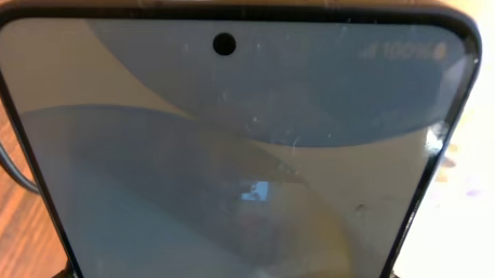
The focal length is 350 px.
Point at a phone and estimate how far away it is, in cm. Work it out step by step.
Pixel: (233, 119)
Edges: (34, 174), (431, 174)
Span in pixels = 431 − 34 = 397 px
Real span ≈ 7.6 cm
Distance from the camera = focal length × real span ÷ span in pixels = 350 × 7.6 ÷ 397 = 6.7 cm
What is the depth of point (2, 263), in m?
0.19
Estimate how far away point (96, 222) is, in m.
0.07
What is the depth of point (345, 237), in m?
0.07
